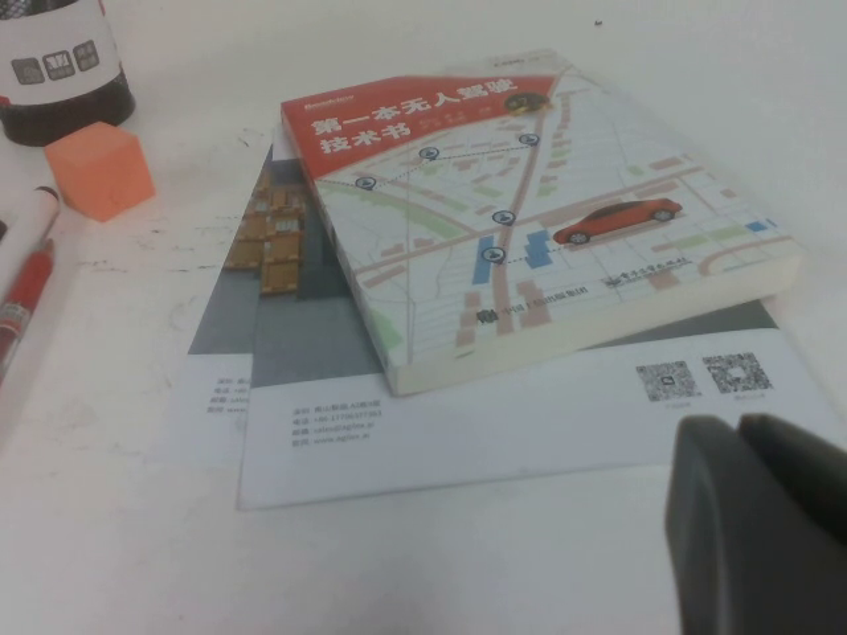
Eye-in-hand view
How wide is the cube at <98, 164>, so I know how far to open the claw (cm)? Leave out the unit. 4.7
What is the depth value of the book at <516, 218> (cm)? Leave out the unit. 38.2
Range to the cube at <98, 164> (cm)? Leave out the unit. 41.6
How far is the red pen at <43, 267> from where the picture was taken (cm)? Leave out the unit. 39.1
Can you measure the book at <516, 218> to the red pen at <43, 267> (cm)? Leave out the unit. 23.0
